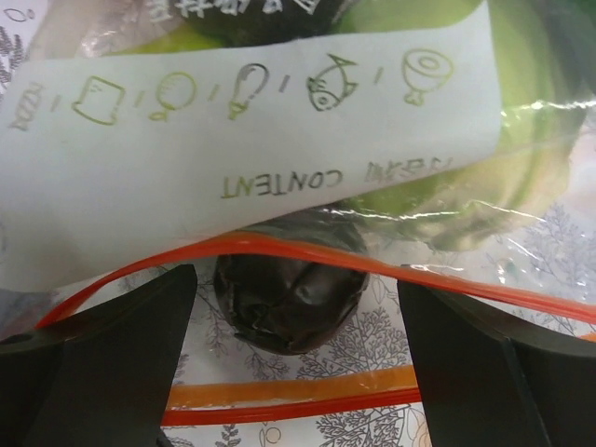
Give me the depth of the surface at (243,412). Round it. 16 cm.
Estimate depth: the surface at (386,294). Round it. 18 cm.
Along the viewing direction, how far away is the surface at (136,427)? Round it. 10 cm.
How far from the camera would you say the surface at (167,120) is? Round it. 8 cm.
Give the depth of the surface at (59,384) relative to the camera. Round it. 7 cm.
